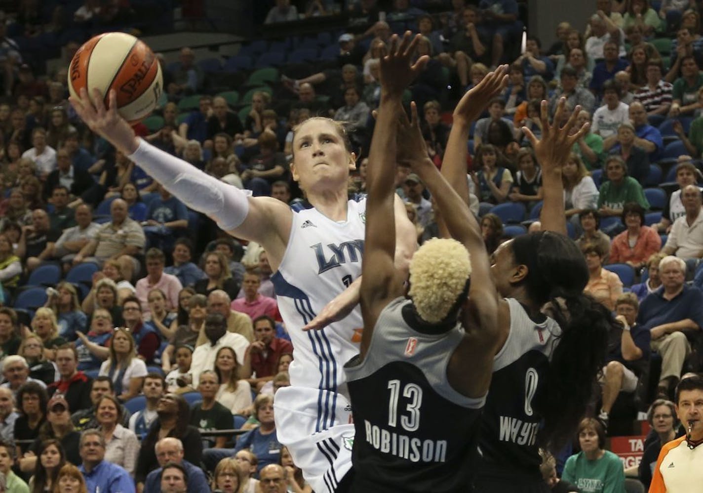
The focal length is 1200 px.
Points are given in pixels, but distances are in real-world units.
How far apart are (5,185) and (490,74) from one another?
13.4 metres

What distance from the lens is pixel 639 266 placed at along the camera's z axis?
11.3 m

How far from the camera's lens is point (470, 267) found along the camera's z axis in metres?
3.59

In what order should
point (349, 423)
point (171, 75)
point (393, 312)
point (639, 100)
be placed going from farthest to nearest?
point (171, 75)
point (639, 100)
point (349, 423)
point (393, 312)

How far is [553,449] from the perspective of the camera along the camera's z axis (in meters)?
4.29

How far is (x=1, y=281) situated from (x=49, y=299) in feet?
4.97

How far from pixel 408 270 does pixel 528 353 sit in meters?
0.51

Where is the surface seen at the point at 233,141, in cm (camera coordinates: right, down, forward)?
(-157, -139, 1594)

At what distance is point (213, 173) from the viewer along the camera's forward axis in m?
14.5

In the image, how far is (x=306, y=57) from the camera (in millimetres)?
18906

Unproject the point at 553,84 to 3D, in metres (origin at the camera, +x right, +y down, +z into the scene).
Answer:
(2.44, -1.97, 14.55)

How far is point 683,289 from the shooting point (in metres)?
9.95

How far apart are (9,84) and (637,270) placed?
40.9ft

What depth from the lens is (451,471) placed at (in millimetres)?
3730

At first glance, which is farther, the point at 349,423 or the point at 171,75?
the point at 171,75

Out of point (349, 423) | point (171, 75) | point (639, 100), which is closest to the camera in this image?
point (349, 423)

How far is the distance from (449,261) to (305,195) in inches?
62.5

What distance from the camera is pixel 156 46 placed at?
21156 millimetres

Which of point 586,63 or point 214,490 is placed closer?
point 214,490

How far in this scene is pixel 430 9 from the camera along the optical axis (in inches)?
724

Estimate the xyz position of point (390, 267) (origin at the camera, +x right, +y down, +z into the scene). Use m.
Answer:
(0.12, 0.06, 3.73)

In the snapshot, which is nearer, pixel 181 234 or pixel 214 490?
pixel 214 490

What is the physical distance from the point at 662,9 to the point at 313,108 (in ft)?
15.6
